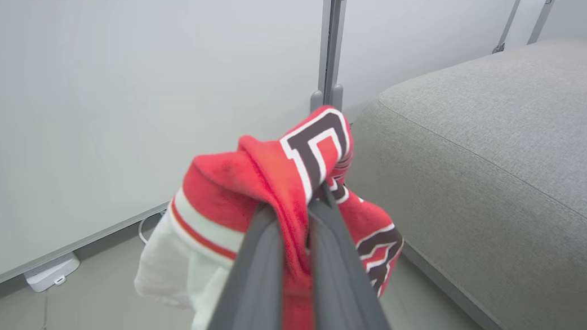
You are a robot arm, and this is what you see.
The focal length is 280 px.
Query: Give the depth of point [311, 173] relative to the camera.
Result: 0.087 meters
Query: Need depth of the fabric @ [281, 177] from the camera.
Result: 0.081 meters
Query: please estimate depth for point [515, 163]
Result: 0.360 meters
